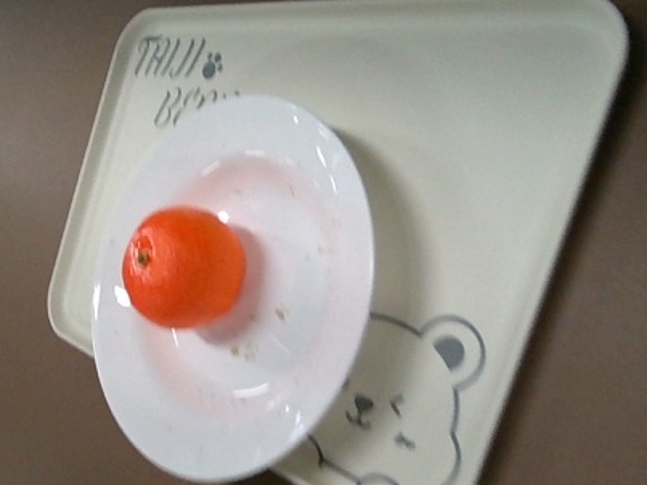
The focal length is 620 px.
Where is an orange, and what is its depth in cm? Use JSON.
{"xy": [183, 265], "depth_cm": 34.9}
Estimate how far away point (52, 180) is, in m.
0.562
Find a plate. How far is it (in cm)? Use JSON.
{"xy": [301, 394], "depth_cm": 33.5}
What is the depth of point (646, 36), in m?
0.261
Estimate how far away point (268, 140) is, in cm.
36.8
